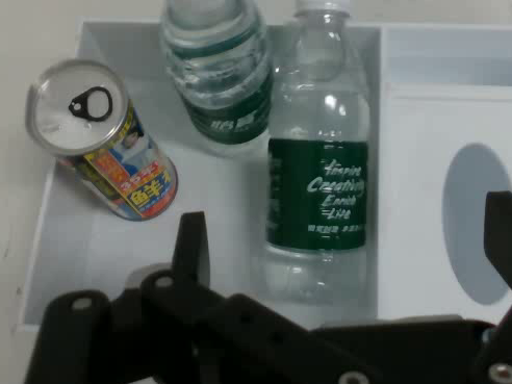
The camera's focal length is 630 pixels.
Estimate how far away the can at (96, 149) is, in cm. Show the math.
Actual span ≈ 4.8 cm
Edge pixels: (76, 172), (134, 109)
Span in the image = sqrt((134 - 76)^2 + (172 - 109)^2) = 86 px
Distance = focal length * actual span / span in the image = 630 * 4.8 / 86 = 35.2 cm
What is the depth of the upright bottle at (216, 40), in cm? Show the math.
Actual span ≈ 5.4 cm
Edge pixels: (164, 54), (266, 28)
Span in the image = sqrt((266 - 164)^2 + (54 - 28)^2) = 105 px
Distance = focal length * actual span / span in the image = 630 * 5.4 / 105 = 32.4 cm
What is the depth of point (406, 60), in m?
0.450
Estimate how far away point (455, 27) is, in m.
0.415
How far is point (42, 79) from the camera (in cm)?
32.4
